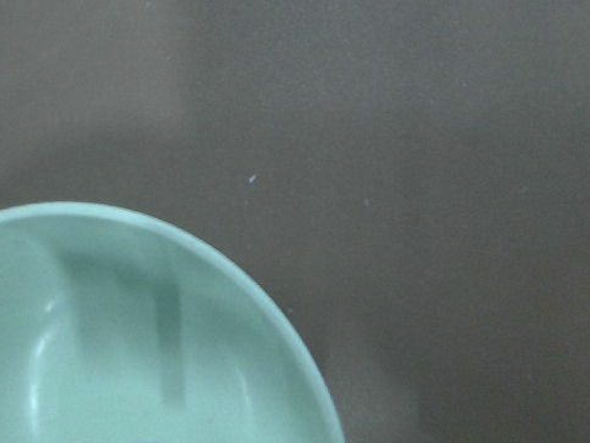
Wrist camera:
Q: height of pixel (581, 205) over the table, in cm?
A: 0.0 centimetres
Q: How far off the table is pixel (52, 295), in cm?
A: 1.5 centimetres
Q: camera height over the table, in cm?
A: 18.5 centimetres
